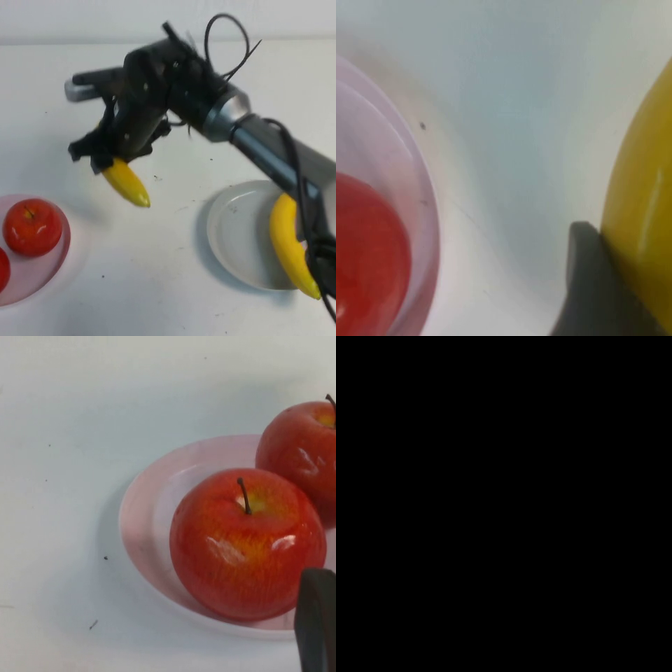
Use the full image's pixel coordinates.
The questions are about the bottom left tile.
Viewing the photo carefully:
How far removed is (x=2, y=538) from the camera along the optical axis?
0.299m

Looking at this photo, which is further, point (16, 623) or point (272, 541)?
point (16, 623)

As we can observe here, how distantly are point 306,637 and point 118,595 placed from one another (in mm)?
165

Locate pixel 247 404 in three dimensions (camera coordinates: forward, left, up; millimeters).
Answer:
(421, -79, 99)

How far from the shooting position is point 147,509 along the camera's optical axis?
0.992 ft

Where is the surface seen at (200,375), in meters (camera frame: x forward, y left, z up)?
(0.477, -0.036, 0.144)

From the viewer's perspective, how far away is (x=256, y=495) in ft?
0.666

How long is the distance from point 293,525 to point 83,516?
0.169 meters

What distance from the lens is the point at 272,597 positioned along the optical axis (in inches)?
7.55

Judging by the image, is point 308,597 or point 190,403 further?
point 190,403

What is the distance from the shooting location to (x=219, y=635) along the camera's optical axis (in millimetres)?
231

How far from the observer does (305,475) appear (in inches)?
9.37

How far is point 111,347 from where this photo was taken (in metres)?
0.555

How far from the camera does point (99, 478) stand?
34.5 centimetres

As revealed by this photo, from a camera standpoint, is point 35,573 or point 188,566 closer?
point 188,566

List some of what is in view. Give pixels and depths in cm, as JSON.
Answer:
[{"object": "apples", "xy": [246, 541], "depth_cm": 18.6}]

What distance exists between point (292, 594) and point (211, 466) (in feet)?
0.534

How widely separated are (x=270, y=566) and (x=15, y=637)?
148 millimetres
